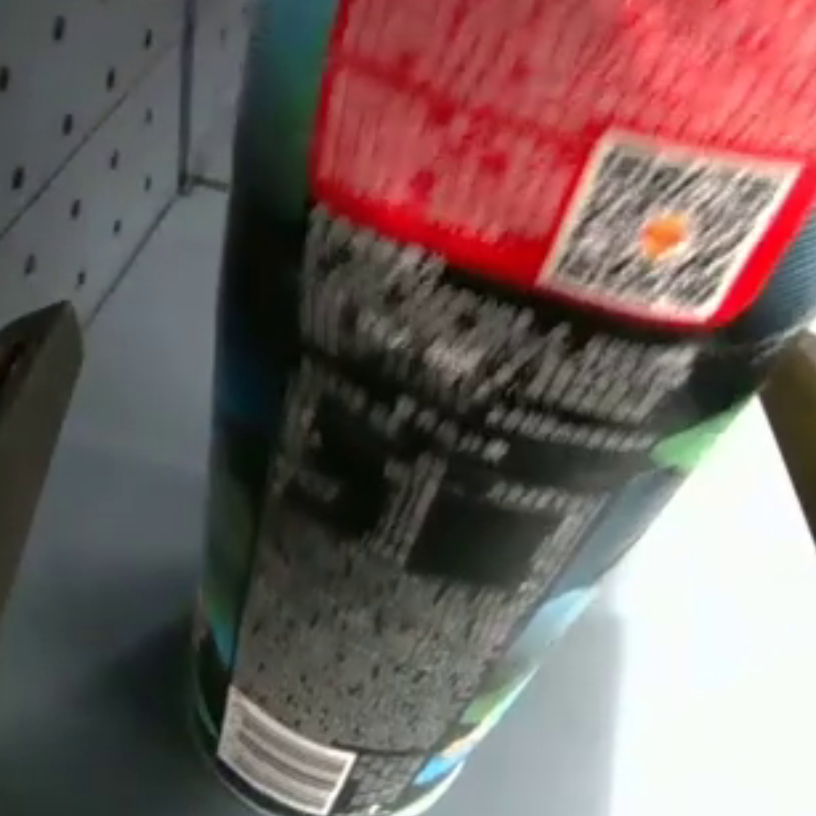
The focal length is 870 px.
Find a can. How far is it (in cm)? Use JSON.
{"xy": [564, 198], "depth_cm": 6.3}
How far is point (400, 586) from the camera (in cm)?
10.3
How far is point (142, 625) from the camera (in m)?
0.197
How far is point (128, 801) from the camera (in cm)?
17.1
